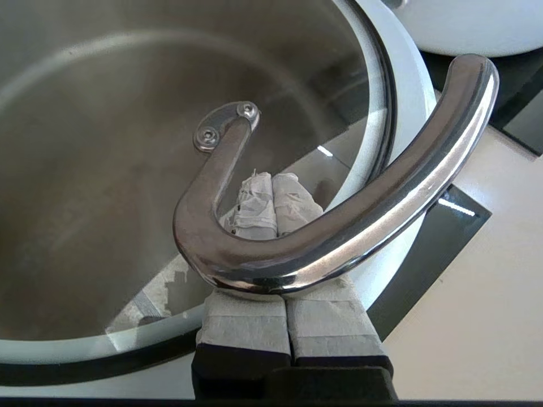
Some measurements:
Looking through the camera, the point at x=531, y=367 is about 29.1 centimeters away.
The point at x=518, y=343 lies at roughly 29.9 centimeters from the camera.
Looking through the camera, the point at x=464, y=347 is about 29.3 centimeters away.
A straight line from the point at x=479, y=18 to the point at x=518, y=343 would be 29.2 centimeters long.
The segment joining the point at x=525, y=211 and the point at x=531, y=367 has a length of 13.6 centimeters.
